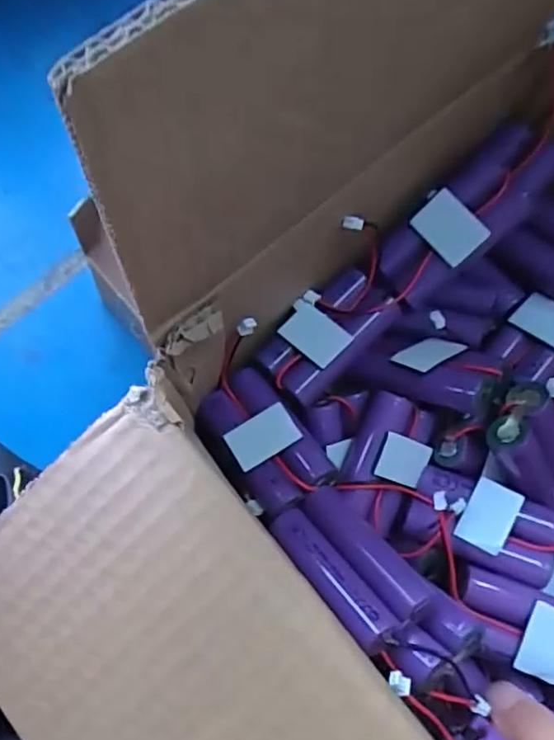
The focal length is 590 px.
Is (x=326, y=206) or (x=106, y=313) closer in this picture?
(x=326, y=206)

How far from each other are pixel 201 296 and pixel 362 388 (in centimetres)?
10.8

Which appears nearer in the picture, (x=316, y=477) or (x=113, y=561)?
(x=113, y=561)

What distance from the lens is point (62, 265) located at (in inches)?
45.67

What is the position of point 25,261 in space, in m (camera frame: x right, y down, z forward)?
(-0.511, -0.219, 1.194)

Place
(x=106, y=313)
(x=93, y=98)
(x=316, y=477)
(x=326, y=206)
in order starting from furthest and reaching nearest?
(x=106, y=313) > (x=316, y=477) > (x=326, y=206) > (x=93, y=98)

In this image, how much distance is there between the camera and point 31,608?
0.633ft

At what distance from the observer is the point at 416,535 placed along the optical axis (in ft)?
0.894

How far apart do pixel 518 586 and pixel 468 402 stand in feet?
0.280

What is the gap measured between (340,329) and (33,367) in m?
1.018

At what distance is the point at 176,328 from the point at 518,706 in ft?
0.645

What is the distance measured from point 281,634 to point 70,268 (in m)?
1.099

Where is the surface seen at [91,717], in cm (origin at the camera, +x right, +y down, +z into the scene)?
(-6.1, 11.4, 18.3)

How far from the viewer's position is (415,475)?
11.03 inches

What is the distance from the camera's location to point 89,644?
18.6cm

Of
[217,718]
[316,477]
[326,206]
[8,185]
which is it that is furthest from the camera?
[8,185]

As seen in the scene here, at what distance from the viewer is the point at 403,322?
0.296 meters

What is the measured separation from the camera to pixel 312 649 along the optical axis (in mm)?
175

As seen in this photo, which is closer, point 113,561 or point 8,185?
point 113,561

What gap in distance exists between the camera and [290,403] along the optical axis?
276 millimetres

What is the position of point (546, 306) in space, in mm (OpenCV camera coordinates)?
(131, -30, 305)

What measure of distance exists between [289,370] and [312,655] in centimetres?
13.3

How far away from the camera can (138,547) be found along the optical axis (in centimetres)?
18.8
